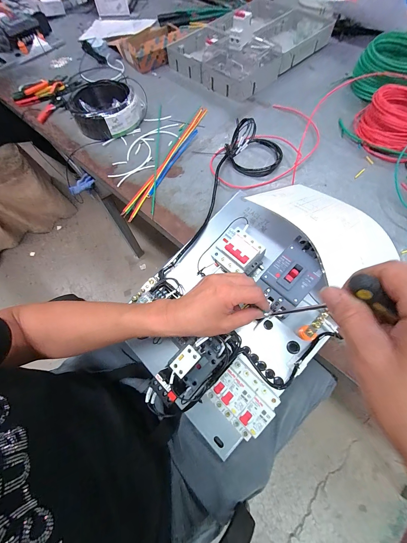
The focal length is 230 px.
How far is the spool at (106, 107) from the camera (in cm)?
69.4
